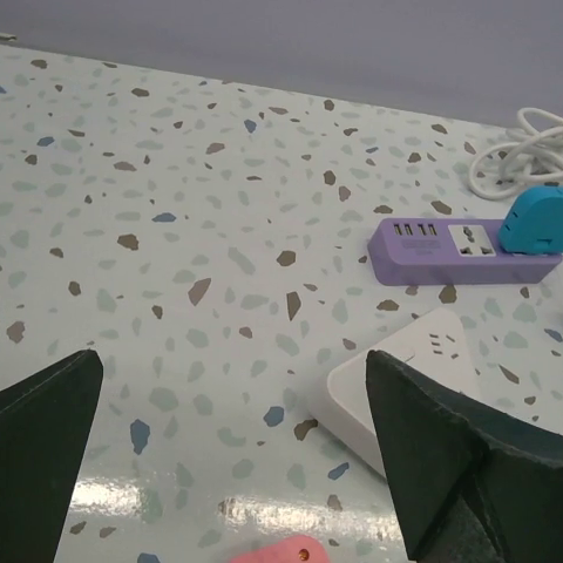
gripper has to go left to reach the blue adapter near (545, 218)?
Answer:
no
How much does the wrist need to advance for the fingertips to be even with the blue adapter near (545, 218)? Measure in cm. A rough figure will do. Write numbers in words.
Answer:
nineteen centimetres
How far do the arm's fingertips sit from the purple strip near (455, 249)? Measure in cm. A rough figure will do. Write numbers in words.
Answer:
twenty-nine centimetres
